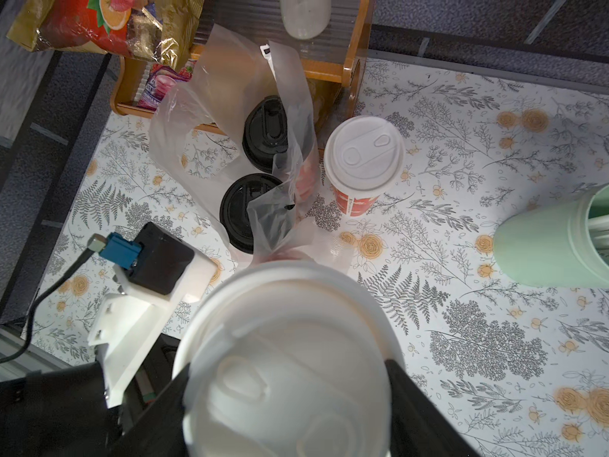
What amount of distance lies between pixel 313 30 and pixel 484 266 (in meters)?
0.411

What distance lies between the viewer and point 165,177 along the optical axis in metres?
0.504

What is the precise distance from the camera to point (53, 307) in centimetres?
48.0

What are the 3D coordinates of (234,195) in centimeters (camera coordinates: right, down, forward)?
(-8.0, -3.5, 28.6)

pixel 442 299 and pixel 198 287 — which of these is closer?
pixel 198 287

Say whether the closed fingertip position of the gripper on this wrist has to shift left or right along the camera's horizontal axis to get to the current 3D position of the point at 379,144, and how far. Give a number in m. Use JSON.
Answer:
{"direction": "right", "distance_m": 0.086}

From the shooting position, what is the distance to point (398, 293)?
1.400ft

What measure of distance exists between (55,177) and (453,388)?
0.834 meters

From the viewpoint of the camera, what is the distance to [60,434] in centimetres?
11.9

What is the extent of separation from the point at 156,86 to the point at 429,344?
0.665m

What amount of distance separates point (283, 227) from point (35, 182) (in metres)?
0.575

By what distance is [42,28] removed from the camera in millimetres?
337

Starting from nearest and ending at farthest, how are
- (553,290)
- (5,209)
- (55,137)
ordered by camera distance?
(553,290), (5,209), (55,137)

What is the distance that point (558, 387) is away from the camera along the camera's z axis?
1.263 feet

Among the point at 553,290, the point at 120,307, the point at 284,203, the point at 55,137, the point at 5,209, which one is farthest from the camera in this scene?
the point at 55,137

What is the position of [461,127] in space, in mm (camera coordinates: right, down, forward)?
(269, -163, 463)

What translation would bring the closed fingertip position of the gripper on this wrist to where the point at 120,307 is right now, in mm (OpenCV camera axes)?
(-104, -8, 49)

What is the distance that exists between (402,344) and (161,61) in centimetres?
52.3

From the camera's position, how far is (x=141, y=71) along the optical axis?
52.6 centimetres

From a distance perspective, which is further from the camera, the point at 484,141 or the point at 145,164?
the point at 145,164

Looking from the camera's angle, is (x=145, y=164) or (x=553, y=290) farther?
(x=145, y=164)

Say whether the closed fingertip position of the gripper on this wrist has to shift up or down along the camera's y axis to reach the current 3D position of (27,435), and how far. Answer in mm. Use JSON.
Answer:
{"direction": "down", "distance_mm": 40}

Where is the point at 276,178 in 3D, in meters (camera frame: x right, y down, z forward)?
(-0.033, -0.053, 0.293)

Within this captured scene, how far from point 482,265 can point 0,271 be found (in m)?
0.881

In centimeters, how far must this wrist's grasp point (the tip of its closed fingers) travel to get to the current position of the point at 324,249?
35.9

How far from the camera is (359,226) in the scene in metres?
0.452

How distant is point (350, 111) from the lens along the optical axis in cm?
45.7
